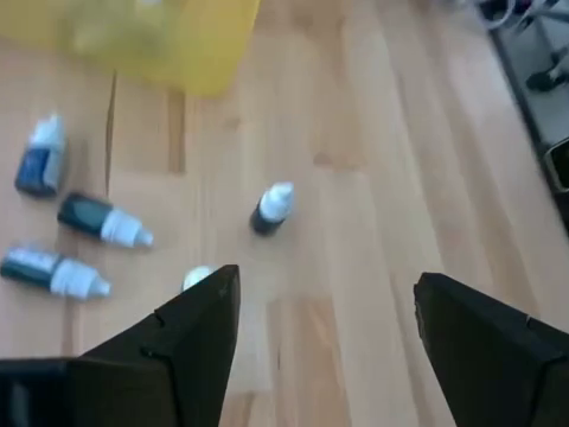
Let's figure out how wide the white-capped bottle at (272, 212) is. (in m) That'd be about 0.017 m.
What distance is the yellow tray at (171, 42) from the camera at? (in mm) 219 mm, roughly.
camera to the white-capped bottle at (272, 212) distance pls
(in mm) Maybe 214 mm.
